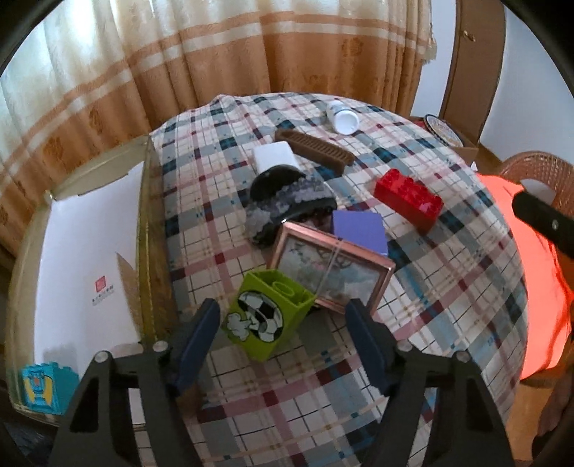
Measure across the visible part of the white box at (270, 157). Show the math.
Physical size ~ 3.9 cm
Edges: (253, 160), (295, 155)
Size in pixels = sqrt((295 - 253)**2 + (160 - 155)**2) = 42 px
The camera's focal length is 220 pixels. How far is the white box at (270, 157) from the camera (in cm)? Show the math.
Depth = focal length * physical size / size in pixels = 220 * 3.9 / 42 = 20.4 cm
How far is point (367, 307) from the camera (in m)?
0.117
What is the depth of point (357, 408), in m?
0.098
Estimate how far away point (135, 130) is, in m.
0.422
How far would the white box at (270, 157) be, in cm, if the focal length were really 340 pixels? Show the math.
Depth = focal length * physical size / size in pixels = 340 * 3.9 / 42 = 31.6 cm
